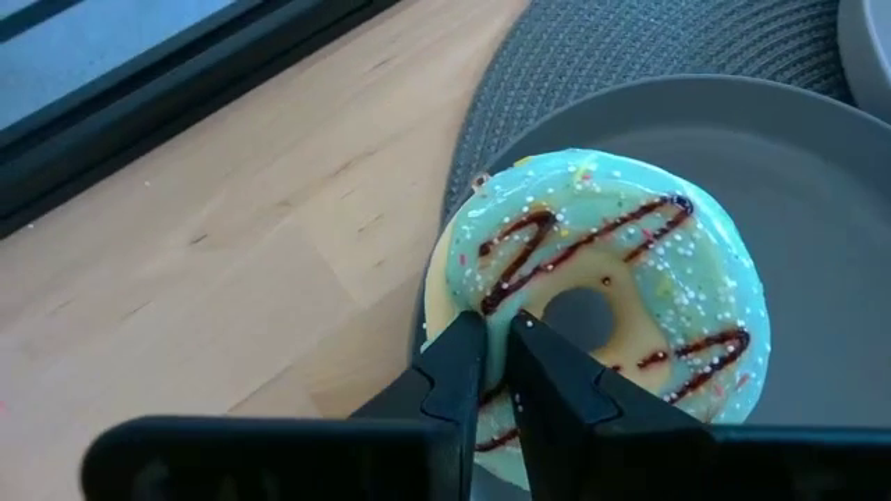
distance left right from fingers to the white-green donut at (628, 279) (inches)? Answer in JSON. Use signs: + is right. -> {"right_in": 1.2}
